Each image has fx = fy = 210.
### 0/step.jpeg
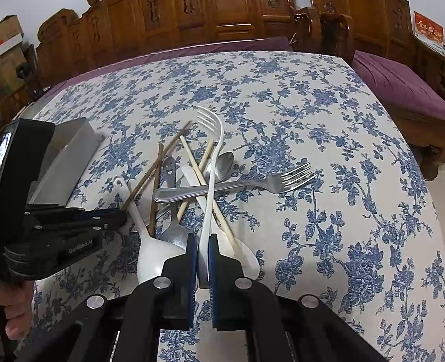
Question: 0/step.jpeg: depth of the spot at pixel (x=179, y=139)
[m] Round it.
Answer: 0.31 meters

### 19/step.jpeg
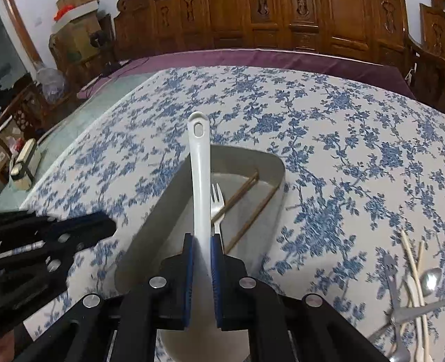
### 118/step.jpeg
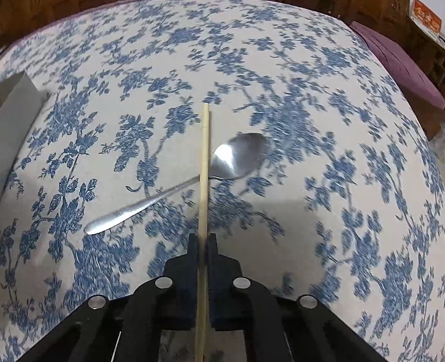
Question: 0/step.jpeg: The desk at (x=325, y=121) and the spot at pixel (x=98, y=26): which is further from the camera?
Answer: The spot at pixel (x=98, y=26)

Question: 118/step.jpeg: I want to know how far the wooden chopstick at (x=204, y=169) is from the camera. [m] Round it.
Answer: 0.15 meters

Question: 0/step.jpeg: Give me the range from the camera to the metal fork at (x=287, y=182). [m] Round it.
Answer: 0.24 meters

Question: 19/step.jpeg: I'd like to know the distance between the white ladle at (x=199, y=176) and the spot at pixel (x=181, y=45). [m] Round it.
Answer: 1.47 meters

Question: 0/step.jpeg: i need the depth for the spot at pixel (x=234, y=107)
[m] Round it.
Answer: 0.35 meters

